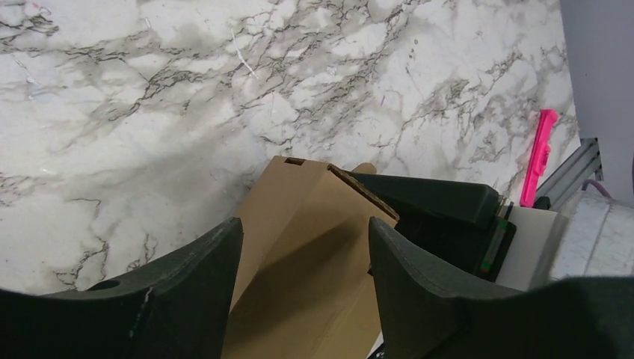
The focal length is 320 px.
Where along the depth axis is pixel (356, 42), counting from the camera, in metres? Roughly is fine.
0.30

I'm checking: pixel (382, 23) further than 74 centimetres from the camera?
No.

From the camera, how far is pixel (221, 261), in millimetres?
116

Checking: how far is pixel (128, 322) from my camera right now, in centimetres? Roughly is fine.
6

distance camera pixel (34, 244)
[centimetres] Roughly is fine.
18

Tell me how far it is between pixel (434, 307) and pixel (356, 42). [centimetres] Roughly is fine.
29

